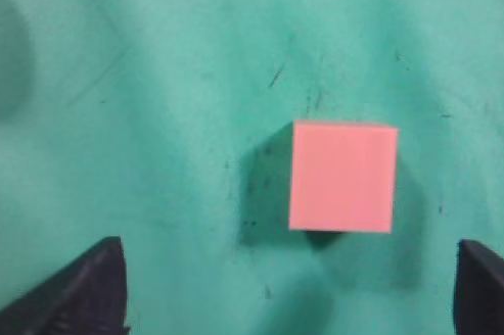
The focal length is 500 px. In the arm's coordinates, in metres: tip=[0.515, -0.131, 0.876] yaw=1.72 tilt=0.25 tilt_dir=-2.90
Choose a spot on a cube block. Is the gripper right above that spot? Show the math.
Cube block: at (342, 177)
Where the gripper would land: (288, 201)
Offset right in the image: about 0.016 m
Offset up in the image: about 0.008 m
Image right, in the arm's axes = (cos(yaw), sin(yaw)) = (cos(1.72), sin(1.72)) = (-0.149, 0.989)
Image up, in the arm's axes = (-sin(yaw), cos(yaw)) = (-0.989, -0.149)
Move = offset right * image right + offset up * image up = 0.016 * (-0.149, 0.989) + 0.008 * (-0.989, -0.149) = (-0.010, 0.015) m
Goal = tip + move = (0.515, -0.131) + (-0.010, 0.015) = (0.505, -0.116) m
Length of the move = sqrt((-0.010)^2 + 0.015^2) = 0.018 m
Lined up (within 0.02 m)? 0.018 < 0.02, so yes
